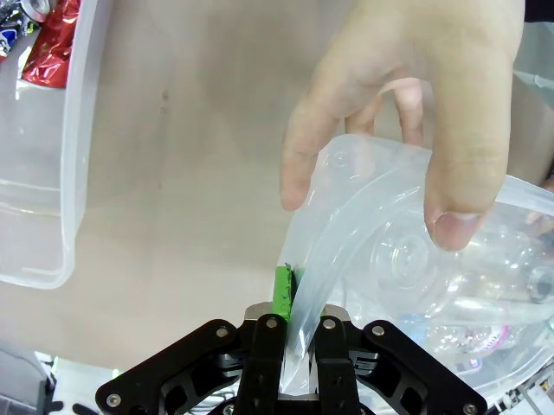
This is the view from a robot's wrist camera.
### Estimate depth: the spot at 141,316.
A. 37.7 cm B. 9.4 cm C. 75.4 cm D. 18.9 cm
A.

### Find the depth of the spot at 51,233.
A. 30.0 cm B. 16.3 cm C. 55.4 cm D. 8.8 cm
A.

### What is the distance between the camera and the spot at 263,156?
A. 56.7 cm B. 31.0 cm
B.

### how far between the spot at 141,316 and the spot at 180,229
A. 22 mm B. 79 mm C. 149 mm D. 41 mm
C.

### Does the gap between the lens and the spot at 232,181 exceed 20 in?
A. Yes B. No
B.

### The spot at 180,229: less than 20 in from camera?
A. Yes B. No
A.

